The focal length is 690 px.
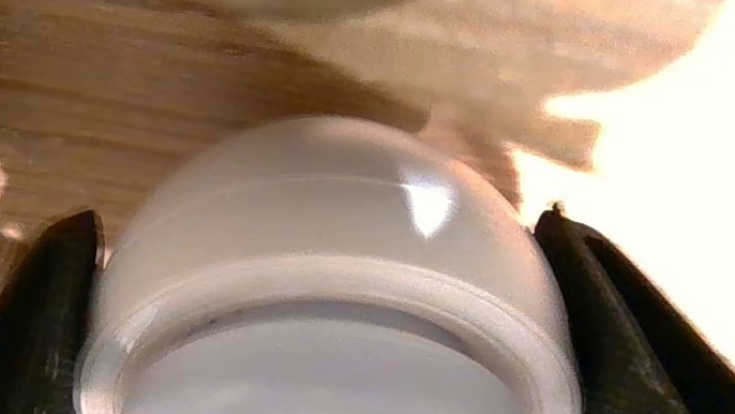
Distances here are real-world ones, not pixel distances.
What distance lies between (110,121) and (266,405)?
0.10 m

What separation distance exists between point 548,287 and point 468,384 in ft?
0.06

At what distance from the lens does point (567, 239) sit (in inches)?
4.25

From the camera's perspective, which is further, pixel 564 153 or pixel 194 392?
pixel 564 153

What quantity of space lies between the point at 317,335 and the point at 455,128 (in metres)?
0.10

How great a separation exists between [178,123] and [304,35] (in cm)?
3.9

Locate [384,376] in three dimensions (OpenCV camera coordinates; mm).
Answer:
(2, 21, 86)

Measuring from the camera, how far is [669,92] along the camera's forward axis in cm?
16.3

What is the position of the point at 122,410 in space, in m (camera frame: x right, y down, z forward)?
(-0.033, 0.028, 0.090)

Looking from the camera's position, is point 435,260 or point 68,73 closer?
point 435,260

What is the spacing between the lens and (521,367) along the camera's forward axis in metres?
0.09

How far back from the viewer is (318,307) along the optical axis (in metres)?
0.08

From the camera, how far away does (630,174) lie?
0.18 meters

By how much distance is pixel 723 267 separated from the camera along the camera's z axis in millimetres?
195

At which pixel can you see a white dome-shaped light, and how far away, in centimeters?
(327, 315), 8.2 centimeters

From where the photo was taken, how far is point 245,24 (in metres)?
0.15

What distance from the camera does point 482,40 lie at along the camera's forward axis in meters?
0.15
